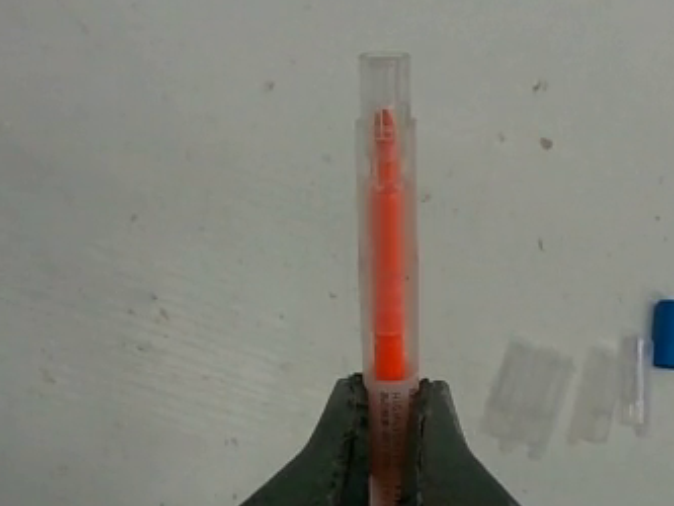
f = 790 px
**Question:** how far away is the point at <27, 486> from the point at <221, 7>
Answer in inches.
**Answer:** 7.1 in or so.

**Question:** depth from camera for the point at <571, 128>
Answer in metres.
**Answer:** Its depth is about 0.358 m.

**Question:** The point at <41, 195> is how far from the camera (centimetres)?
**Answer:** The camera is 27.3 cm from the point at <41, 195>.

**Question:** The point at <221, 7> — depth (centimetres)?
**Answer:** Somewhere near 30.7 cm.

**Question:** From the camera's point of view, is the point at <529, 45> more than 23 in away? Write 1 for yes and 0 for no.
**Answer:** 0

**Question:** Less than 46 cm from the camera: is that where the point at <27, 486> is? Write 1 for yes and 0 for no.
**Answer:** 1

